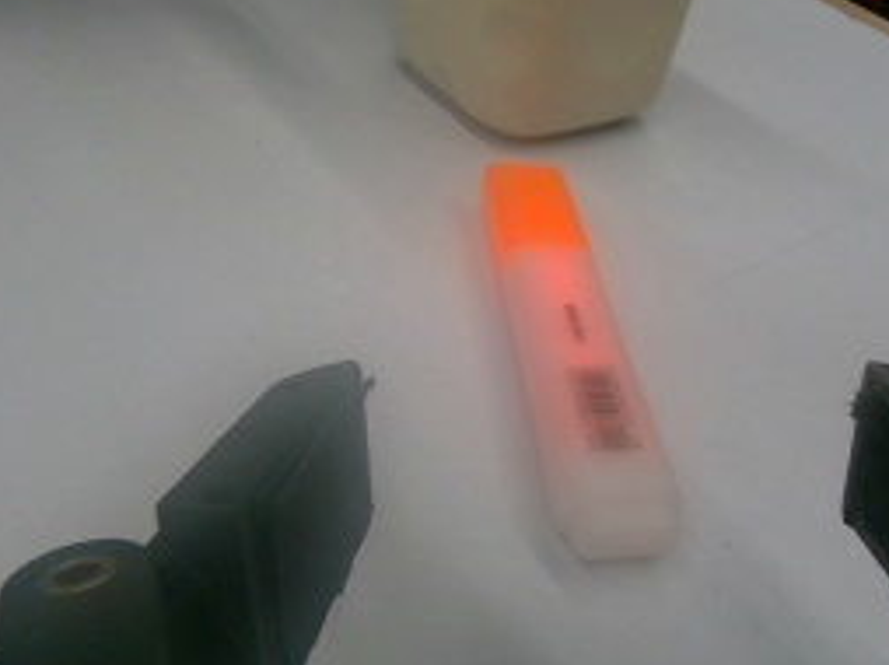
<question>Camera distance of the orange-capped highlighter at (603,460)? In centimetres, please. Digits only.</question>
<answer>14.6</answer>
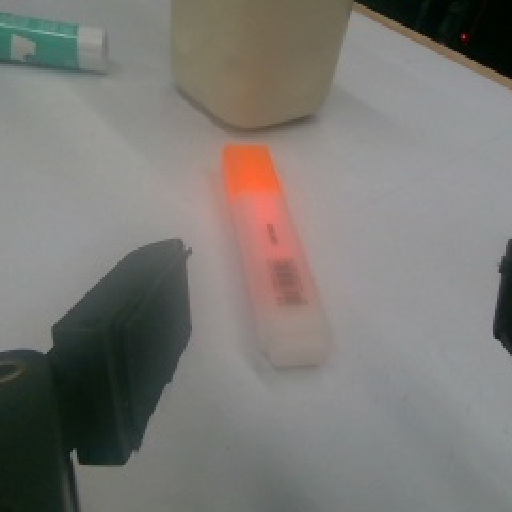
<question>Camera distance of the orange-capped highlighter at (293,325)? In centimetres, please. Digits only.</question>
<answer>15.6</answer>
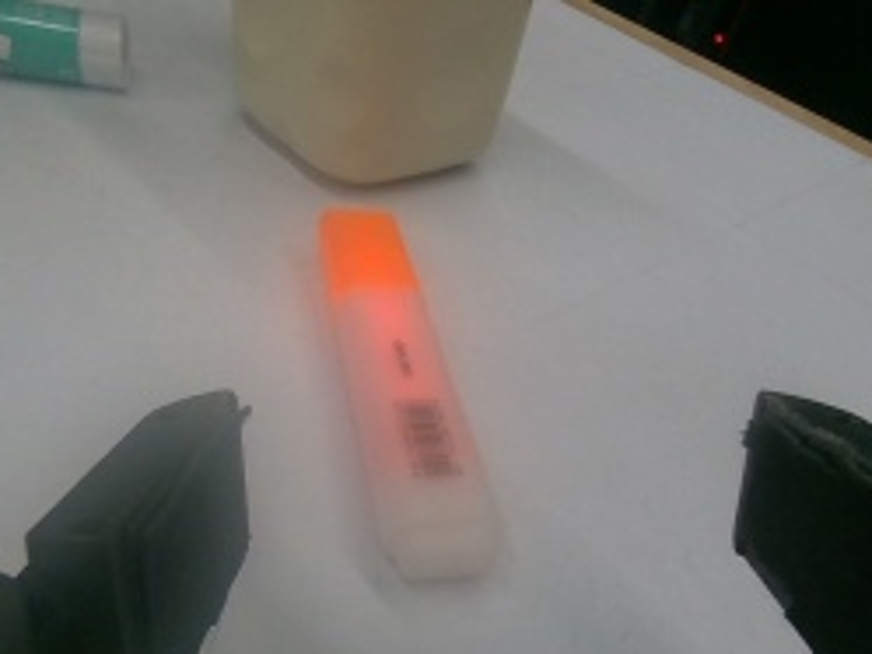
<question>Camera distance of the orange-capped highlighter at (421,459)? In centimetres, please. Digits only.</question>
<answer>16.0</answer>
